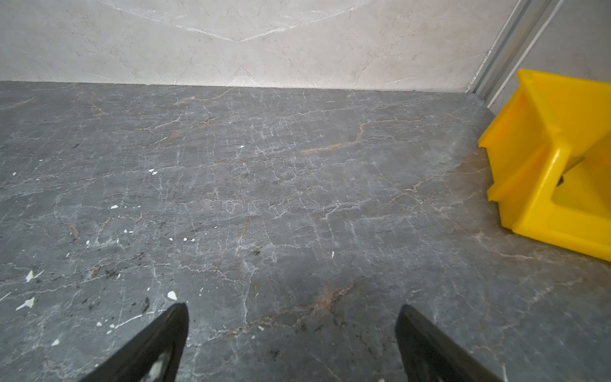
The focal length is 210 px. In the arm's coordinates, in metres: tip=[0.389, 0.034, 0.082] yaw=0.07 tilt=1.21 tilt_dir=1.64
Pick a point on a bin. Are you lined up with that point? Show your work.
Bin: at (535, 185)
Where the gripper would land if lowered straight down: (290, 343)
Error right in the image ~ 0.188 m
Error up in the image ~ 0.086 m
Image right, in the arm's axes = (cos(yaw), sin(yaw)) = (cos(0.07), sin(0.07)) = (0.998, 0.070)
Image up, in the arm's axes = (-sin(yaw), cos(yaw)) = (-0.070, 0.998)
Move = error right * image right + error up * image up = 0.188 * (0.998, 0.070) + 0.086 * (-0.070, 0.998) = (0.182, 0.099) m
Goal = tip + move = (0.389, 0.034) + (0.182, 0.099) = (0.571, 0.133) m
Length of the move = sqrt(0.182**2 + 0.099**2) = 0.207 m
Lined up (within 0.02 m)? 0.207 >= 0.02, so no
